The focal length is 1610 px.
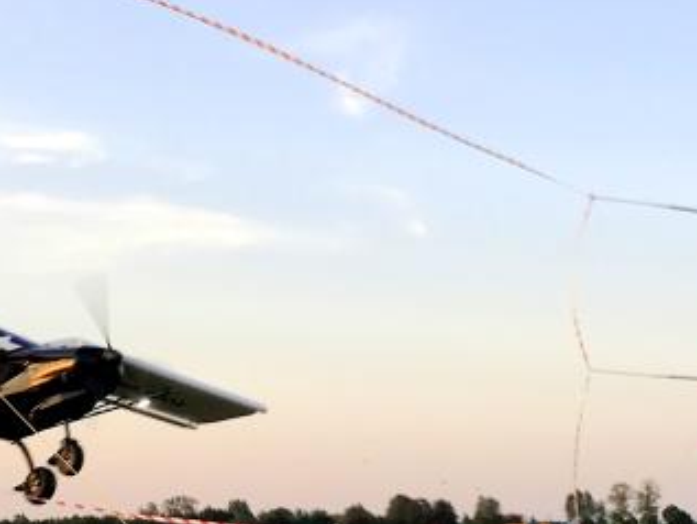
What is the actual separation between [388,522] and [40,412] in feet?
59.4

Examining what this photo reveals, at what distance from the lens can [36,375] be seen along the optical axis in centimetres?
1626

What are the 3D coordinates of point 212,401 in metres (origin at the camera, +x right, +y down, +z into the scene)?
(-1.51, 1.55, 17.83)

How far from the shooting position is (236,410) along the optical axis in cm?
1806

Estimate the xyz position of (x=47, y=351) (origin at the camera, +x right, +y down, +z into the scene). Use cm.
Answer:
(-310, 92, 1661)

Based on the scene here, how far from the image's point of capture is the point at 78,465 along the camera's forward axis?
14.4 m

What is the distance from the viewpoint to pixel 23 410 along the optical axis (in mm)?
16006

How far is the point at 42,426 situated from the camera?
16.0 m

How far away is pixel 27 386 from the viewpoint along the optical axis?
16.2 meters

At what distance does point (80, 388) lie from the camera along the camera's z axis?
16223mm

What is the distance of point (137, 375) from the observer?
17986 mm

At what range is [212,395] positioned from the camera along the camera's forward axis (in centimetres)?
1755

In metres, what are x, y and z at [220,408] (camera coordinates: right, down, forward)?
(-1.42, 1.63, 17.96)
